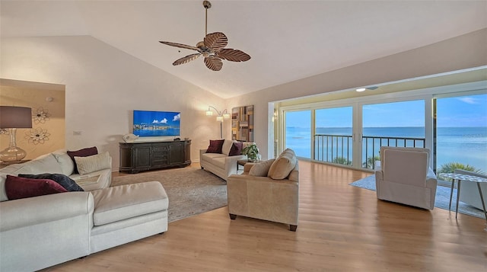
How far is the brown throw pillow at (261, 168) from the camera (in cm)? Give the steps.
Edges: (248, 173), (275, 159)
True size: about 41.4 cm
Apparent size = sqrt((275 - 248)^2 + (173 - 159)^2) = 30 px
Focal length: about 180 px
Distance from the camera = focal length * true size / apparent size = 180 * 41.4 / 30 = 248.4 cm
